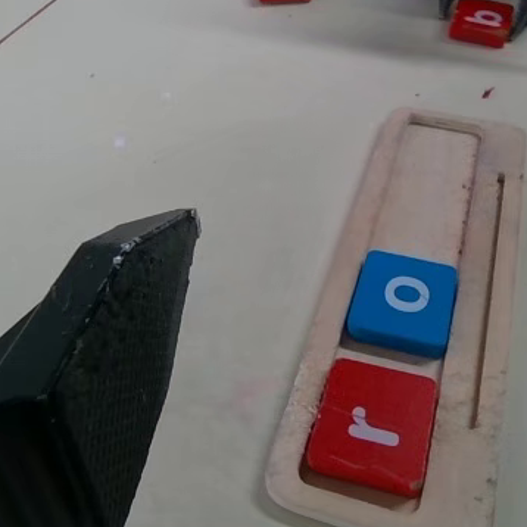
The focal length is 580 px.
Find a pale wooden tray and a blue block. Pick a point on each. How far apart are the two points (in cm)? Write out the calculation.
Pale wooden tray: at (440, 186), depth ≈ 23.0 cm
Blue block: at (405, 296), depth ≈ 18.5 cm
Difference in the image plane ≈ 4.0 cm
Depth difference = 23.0 − 18.5 = 4.5 cm
Total distance = √(difference in the image plane² + depth difference²) = √(4.0² + 4.5²) = 6.0 cm
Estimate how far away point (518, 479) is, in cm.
15.6
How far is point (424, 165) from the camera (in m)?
0.238
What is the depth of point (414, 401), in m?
0.161
